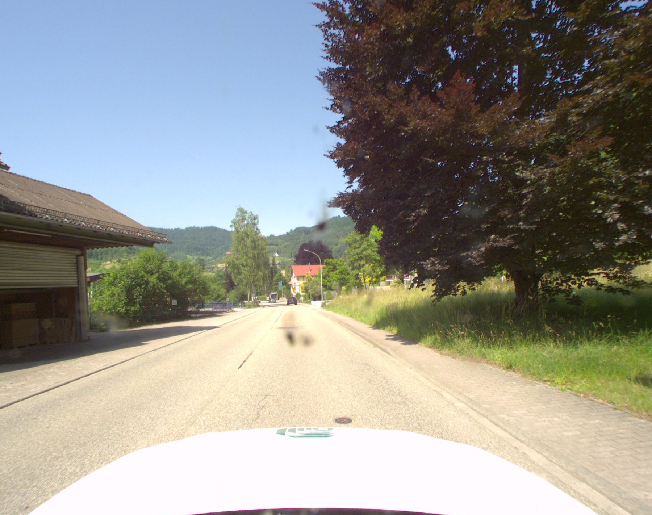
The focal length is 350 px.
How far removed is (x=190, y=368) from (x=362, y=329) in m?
8.28

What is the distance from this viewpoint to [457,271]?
827cm

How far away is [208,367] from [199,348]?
3.65 meters

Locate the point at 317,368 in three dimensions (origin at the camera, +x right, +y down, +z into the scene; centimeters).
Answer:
(-19, 232, 726)

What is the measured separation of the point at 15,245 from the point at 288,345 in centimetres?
1266

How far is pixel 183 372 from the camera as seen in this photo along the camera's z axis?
7076mm

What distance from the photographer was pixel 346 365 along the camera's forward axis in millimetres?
7583

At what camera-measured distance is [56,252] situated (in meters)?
15.9

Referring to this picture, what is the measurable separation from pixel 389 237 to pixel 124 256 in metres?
26.2

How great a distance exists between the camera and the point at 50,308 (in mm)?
17899

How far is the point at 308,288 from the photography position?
210ft

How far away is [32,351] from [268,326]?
10700 mm

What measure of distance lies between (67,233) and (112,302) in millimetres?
12761

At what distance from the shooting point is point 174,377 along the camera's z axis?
21.6 feet

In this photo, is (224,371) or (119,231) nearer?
(224,371)

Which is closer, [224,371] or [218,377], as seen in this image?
[218,377]

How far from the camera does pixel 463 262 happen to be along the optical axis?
7474 millimetres

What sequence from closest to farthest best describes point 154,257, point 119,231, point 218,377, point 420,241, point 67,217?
1. point 218,377
2. point 420,241
3. point 67,217
4. point 119,231
5. point 154,257

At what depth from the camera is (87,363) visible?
338 inches

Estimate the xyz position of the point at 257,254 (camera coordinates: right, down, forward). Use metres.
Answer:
(-11.64, -0.35, 58.48)

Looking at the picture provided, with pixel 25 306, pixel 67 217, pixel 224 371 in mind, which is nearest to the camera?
pixel 224 371

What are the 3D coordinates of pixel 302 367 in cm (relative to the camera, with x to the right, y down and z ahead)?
(-52, 236, 737)
